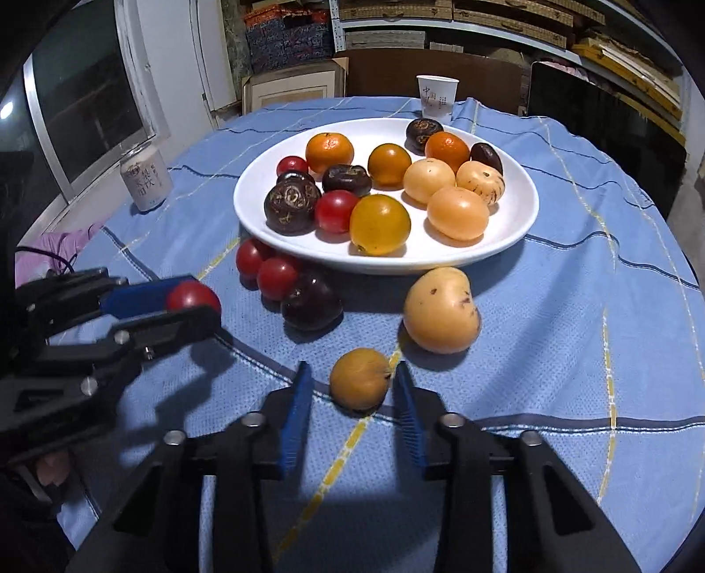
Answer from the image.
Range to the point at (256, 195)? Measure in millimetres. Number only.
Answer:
209
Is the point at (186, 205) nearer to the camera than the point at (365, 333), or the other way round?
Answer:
point at (365, 333)
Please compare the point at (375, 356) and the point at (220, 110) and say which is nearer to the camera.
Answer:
point at (375, 356)
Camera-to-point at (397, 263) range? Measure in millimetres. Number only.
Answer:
128
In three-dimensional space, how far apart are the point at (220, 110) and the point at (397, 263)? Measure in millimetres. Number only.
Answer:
1668
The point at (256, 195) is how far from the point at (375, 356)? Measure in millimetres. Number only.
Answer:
173
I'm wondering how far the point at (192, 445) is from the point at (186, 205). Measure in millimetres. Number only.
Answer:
300
